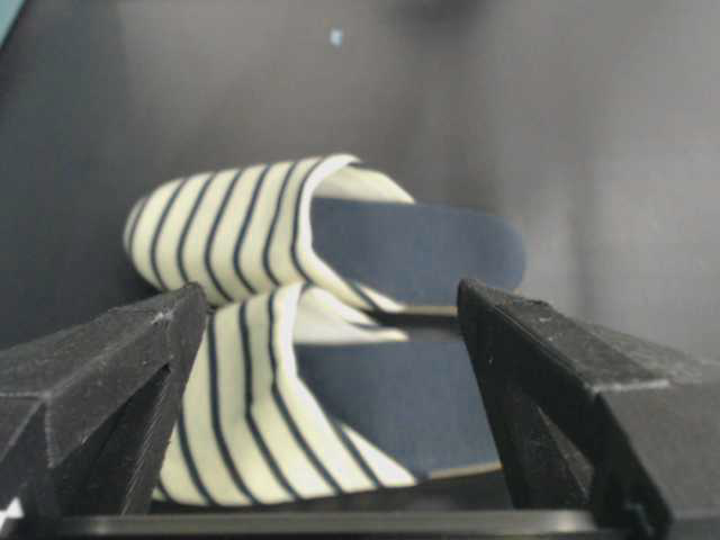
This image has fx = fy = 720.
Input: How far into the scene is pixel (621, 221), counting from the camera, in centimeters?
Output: 44.7 centimeters
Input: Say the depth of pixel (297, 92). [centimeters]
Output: 53.8 centimeters
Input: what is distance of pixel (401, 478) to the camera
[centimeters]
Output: 35.2 centimeters
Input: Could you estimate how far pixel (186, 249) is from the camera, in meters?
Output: 0.426 meters
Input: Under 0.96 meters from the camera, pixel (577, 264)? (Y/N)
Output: Y
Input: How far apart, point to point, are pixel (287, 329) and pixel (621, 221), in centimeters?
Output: 22.5 centimeters
